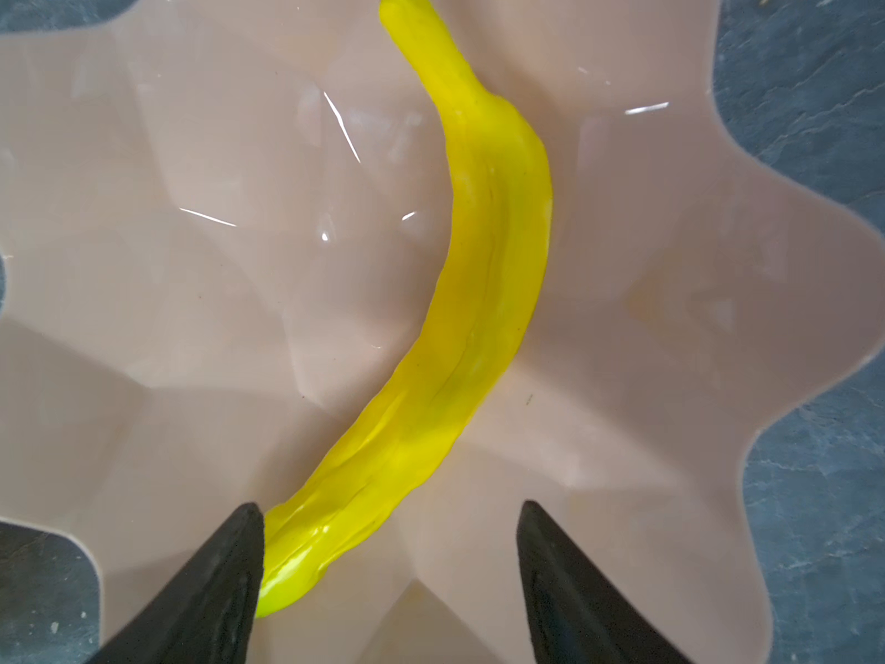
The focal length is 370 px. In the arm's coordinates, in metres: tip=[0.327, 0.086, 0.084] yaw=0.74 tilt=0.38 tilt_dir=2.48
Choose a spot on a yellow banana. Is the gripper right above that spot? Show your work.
Yellow banana: pixel (393, 448)
Where the gripper would land: (400, 452)
Error right in the picture: about -0.002 m
Error up in the picture: about 0.002 m
Picture right, in the arm's axes = (cos(yaw), sin(yaw)) = (cos(0.74), sin(0.74)) = (0.738, 0.674)
Picture up, in the arm's axes = (-sin(yaw), cos(yaw)) = (-0.674, 0.738)
Move = error right * picture right + error up * picture up = -0.002 * (0.738, 0.674) + 0.002 * (-0.674, 0.738) = (-0.003, 0.000) m
Goal = tip + move = (0.327, 0.086) + (-0.003, 0.000) = (0.324, 0.086) m
Distance to move = sqrt((-0.003)^2 + 0.000^2) = 0.003 m
Lined up (within 0.02 m)? 0.003 < 0.02, so yes
